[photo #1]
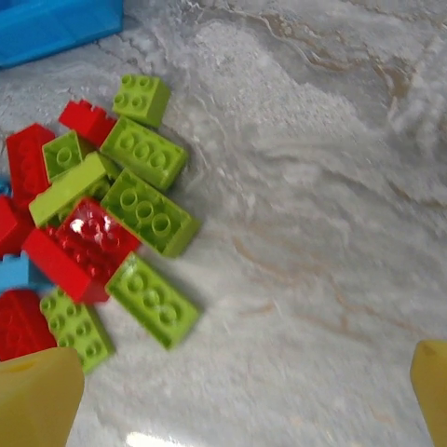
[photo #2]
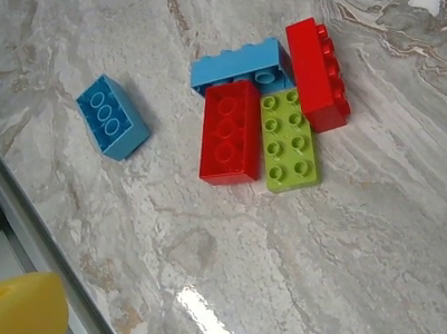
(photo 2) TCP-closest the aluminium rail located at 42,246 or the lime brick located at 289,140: The lime brick
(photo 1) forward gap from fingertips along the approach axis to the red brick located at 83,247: 14.9 cm
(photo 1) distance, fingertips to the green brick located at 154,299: 15.9 cm
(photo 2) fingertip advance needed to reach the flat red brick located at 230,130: 18.5 cm
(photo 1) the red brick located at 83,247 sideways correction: 11.0 cm left
